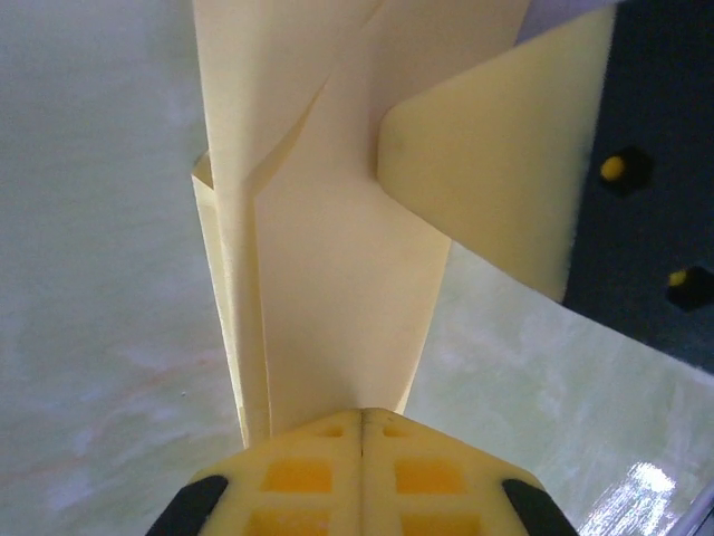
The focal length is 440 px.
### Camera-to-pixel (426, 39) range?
83 mm

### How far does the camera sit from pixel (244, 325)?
75 mm

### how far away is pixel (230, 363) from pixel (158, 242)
24 mm

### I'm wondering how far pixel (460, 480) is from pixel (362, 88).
67 mm

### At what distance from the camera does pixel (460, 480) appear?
67 mm

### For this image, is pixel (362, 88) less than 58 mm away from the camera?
No

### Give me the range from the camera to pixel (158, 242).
67 mm

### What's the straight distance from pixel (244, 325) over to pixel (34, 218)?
34 mm

